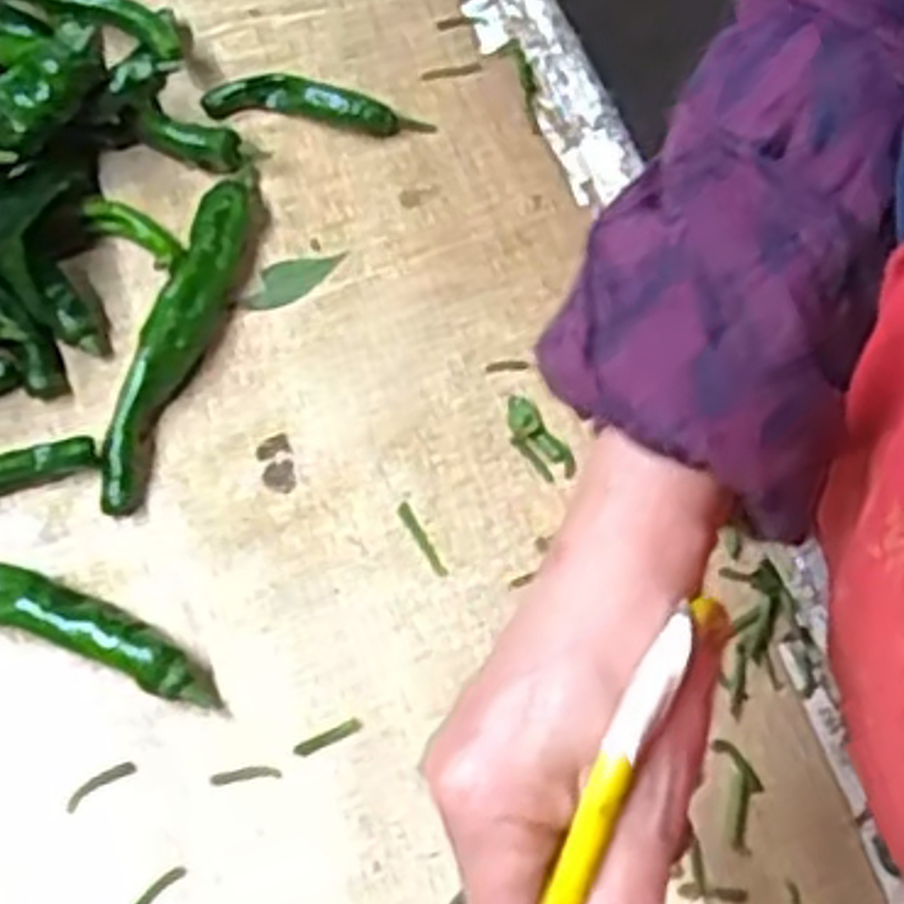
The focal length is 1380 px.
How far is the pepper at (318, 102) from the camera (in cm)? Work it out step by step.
Endpoints: (200, 103), (434, 128)
Actual size: about 11.0 cm
Apparent size = sqrt((434 - 200)^2 + (128 - 103)^2) = 235 px
Distance = focal length * actual size / apparent size = 1380 * 11.0 / 235 = 64.6 cm
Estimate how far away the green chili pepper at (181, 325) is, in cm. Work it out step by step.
Endpoints: (251, 175), (102, 504)
Actual size: about 15.2 cm
Apparent size = sqrt((251 - 102)^2 + (504 - 175)^2) = 361 px
Distance = focal length * actual size / apparent size = 1380 * 15.2 / 361 = 58.1 cm
